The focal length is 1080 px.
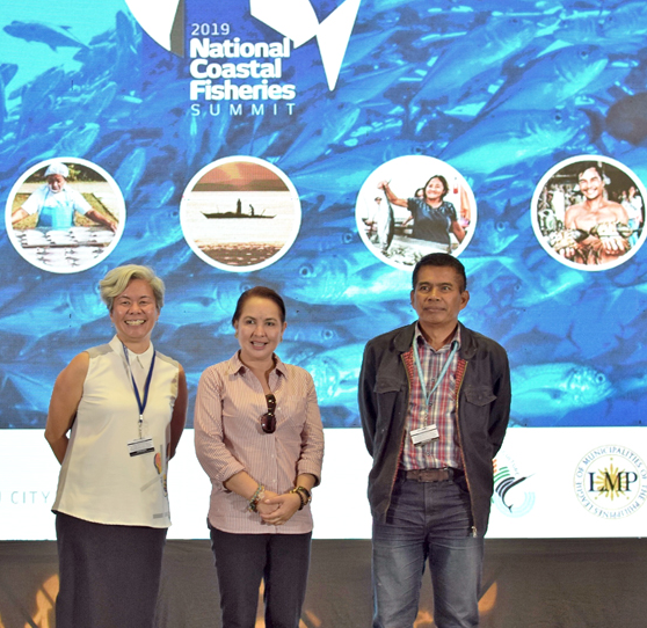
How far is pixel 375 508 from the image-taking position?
10.1 ft

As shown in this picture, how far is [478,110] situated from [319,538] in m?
1.68

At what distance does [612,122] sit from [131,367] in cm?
207

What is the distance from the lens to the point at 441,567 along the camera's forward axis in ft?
10.0

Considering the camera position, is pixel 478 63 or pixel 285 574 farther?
pixel 478 63

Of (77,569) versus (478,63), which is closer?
(77,569)

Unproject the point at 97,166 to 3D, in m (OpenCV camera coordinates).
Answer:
(-0.83, -0.54, 3.97)

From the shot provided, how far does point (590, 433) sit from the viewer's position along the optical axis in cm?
395

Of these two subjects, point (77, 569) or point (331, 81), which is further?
point (331, 81)

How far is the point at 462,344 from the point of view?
124 inches

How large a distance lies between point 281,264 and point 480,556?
1.40 m

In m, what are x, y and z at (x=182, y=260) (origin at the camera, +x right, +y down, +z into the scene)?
(-0.52, -0.20, 3.96)

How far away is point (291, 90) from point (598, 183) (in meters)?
1.19

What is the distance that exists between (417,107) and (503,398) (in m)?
1.34

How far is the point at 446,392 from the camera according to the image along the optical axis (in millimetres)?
3090

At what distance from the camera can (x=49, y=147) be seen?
3.97m

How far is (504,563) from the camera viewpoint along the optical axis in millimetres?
3959

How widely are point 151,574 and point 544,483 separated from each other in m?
1.56

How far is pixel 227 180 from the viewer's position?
399cm

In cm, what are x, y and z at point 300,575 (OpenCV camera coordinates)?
(-6, 74, 301)

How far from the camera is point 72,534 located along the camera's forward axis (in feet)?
10.0
